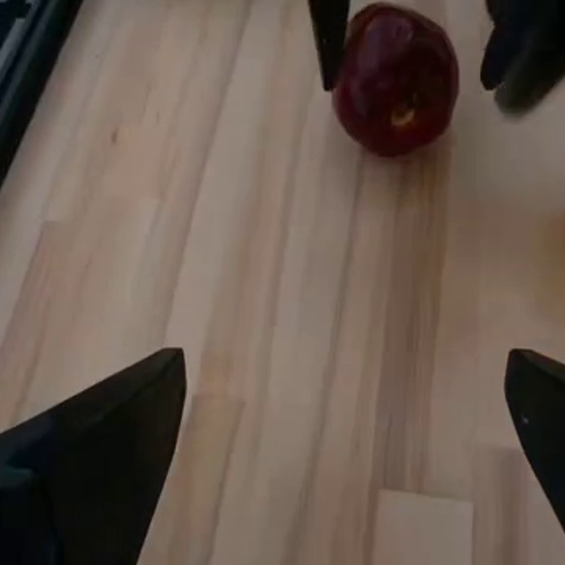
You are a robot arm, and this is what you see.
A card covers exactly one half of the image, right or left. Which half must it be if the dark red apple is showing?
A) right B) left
B) left
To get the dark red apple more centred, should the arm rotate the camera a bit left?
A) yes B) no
B) no
